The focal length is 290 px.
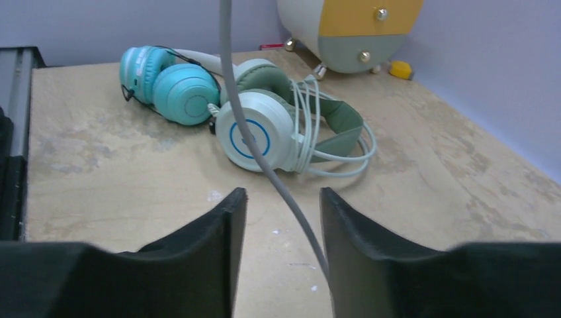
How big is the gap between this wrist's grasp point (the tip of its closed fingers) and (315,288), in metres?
0.174

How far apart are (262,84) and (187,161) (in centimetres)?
13.9

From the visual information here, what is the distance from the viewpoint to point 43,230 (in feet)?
0.911

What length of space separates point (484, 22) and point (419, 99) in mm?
174

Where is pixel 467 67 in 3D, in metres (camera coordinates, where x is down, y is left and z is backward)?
(-0.197, -0.370, -0.580)

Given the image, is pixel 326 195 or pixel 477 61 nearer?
pixel 326 195

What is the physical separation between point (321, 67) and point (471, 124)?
0.313 meters

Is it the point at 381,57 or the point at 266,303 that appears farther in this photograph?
the point at 381,57

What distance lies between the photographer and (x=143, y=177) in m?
0.341

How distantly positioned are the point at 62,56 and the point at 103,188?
34.1 cm

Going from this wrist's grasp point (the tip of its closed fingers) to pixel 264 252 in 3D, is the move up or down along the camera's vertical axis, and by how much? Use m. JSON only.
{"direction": "down", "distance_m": 0.077}

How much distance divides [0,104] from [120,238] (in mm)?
282

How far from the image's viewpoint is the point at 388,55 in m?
0.593

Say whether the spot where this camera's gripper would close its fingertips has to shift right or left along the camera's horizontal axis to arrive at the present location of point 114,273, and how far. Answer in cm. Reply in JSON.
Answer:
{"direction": "left", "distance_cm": 2.1}

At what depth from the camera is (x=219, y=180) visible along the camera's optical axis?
35.6 cm

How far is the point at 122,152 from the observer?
0.361 m

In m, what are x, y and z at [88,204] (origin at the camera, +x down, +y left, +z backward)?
(0.043, 0.211, -0.305)

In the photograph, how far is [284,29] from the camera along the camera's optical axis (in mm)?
661

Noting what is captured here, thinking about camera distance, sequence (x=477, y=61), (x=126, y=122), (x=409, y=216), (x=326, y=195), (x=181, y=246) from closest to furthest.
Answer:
1. (x=181, y=246)
2. (x=326, y=195)
3. (x=409, y=216)
4. (x=126, y=122)
5. (x=477, y=61)

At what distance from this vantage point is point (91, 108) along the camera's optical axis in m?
0.408

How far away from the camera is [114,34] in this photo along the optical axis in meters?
0.515

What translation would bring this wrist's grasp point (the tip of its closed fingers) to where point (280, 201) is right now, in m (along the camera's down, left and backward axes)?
(0.031, 0.005, -0.200)

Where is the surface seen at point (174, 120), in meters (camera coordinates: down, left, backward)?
(-0.059, 0.150, -0.389)

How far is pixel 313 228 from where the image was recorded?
1.088ft

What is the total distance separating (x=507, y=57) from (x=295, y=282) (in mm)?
554

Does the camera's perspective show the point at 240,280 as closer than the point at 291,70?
Yes

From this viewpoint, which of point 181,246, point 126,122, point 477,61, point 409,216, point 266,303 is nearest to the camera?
point 181,246
